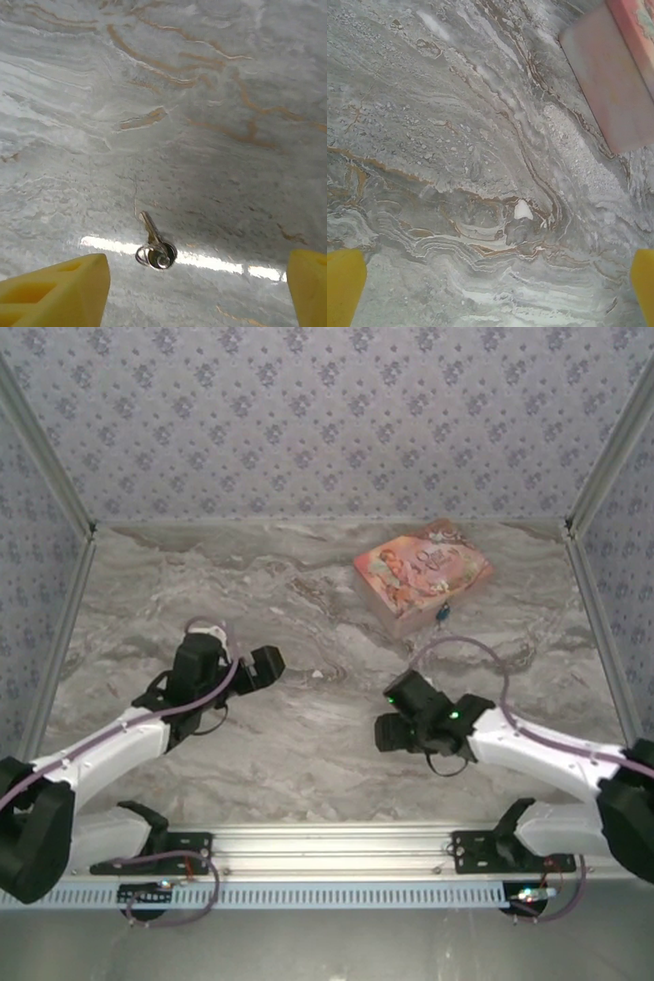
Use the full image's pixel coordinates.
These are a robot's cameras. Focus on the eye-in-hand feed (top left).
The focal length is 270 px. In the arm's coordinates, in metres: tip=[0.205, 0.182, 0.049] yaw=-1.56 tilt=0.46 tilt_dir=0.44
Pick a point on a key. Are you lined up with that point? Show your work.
Key: at (155, 246)
Spot straight below the gripper: (213, 234)
Error right in the image ≈ -0.029 m
Error up in the image ≈ -0.007 m
Image right, in the arm's axes = (cos(yaw), sin(yaw)) = (cos(-1.56), sin(-1.56)) = (0.011, -1.000)
Image up, in the arm's axes = (-sin(yaw), cos(yaw)) = (1.000, 0.011)
Move = error right · image right + error up · image up = -0.029 · (0.011, -1.000) + (-0.007) · (1.000, 0.011) = (-0.007, 0.029) m
Goal = tip + move = (0.205, 0.182) + (-0.007, 0.029) = (0.198, 0.211) m
Length of the move = √((-0.007)² + 0.029²) = 0.030 m
Lined up (within 0.02 m)? 0.030 ≥ 0.02, so no
